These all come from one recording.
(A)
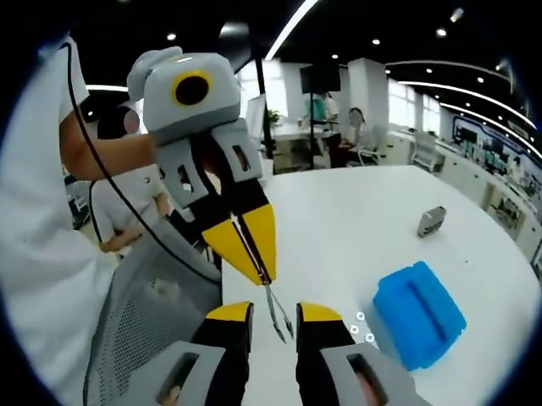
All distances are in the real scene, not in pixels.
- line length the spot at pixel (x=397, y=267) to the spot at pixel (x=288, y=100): 4.546 meters.
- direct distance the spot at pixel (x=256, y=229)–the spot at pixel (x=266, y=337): 0.207 meters.
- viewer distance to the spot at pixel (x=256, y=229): 0.111 meters.
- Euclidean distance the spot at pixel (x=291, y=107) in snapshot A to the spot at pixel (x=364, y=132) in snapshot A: 2.635 meters.
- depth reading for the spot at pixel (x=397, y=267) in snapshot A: 0.302 meters.
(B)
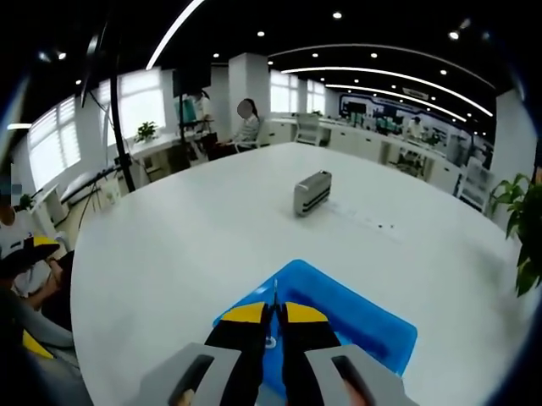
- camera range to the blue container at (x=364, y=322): 0.152 meters.
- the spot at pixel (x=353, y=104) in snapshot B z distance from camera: 4.145 meters.
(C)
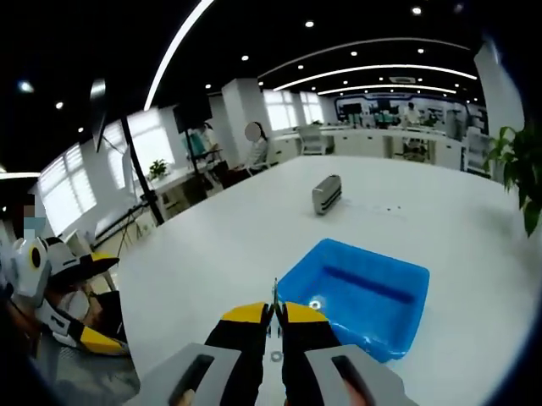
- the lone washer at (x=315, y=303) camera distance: 0.222 meters.
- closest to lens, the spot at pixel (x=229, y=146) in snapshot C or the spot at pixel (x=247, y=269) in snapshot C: The spot at pixel (x=247, y=269) in snapshot C.
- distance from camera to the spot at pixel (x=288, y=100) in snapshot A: 3.720 meters.
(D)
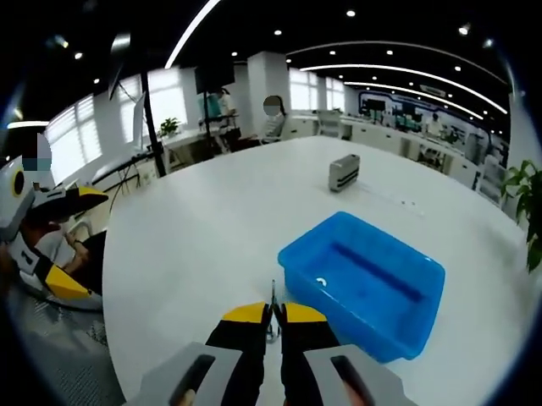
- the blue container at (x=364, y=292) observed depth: 0.181 meters.
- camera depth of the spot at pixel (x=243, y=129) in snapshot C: 3.830 meters.
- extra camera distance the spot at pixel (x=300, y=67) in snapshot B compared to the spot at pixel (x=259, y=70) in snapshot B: 0.703 meters.
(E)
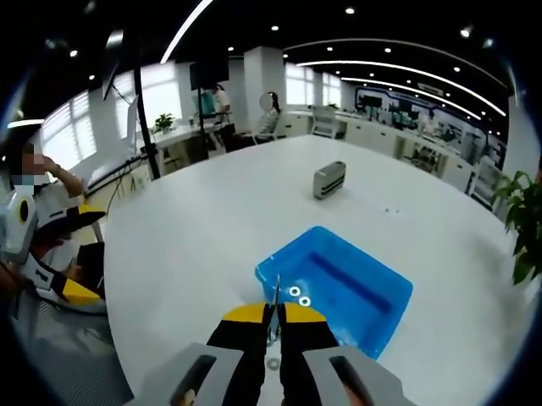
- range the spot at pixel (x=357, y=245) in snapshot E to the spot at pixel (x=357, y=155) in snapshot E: 0.606 meters.
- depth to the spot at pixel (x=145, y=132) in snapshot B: 2.112 meters.
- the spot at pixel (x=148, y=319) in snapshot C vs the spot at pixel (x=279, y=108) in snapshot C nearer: The spot at pixel (x=148, y=319) in snapshot C.
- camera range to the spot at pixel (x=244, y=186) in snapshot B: 0.489 meters.
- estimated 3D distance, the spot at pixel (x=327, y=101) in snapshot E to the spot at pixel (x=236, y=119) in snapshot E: 3.283 meters.
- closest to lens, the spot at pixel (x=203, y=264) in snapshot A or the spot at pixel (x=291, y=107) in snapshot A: The spot at pixel (x=203, y=264) in snapshot A.
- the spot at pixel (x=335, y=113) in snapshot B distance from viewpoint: 5.739 meters.
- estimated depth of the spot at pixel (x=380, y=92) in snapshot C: 3.974 meters.
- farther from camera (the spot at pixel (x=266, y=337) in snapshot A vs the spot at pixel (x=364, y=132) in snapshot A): The spot at pixel (x=364, y=132) in snapshot A.
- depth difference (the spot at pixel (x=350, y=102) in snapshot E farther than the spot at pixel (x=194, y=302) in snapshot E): 4.916 meters.
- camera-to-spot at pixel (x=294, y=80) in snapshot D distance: 4.237 meters.
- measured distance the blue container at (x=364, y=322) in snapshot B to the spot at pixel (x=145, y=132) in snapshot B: 3.273 meters.
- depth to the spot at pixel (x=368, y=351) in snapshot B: 0.139 meters.
